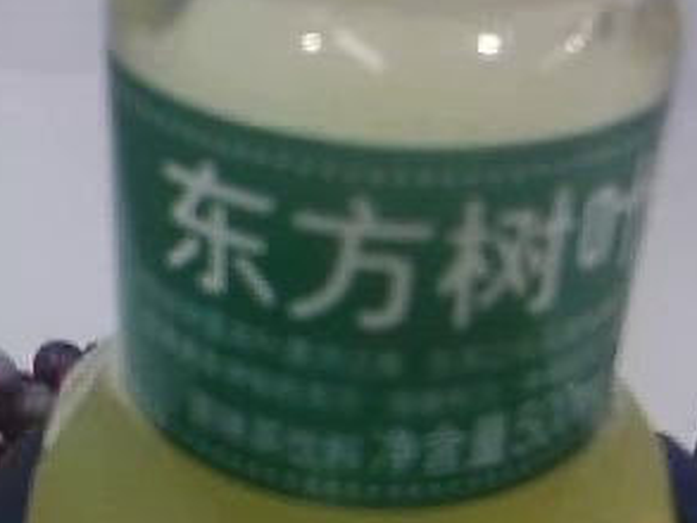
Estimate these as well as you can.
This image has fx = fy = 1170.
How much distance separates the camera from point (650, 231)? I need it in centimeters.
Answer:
81.3 cm.
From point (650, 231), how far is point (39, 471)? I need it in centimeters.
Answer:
74.6 cm.
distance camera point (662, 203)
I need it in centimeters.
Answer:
86.8 cm.
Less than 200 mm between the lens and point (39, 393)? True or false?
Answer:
False.
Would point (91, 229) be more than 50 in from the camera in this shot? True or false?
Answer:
False.
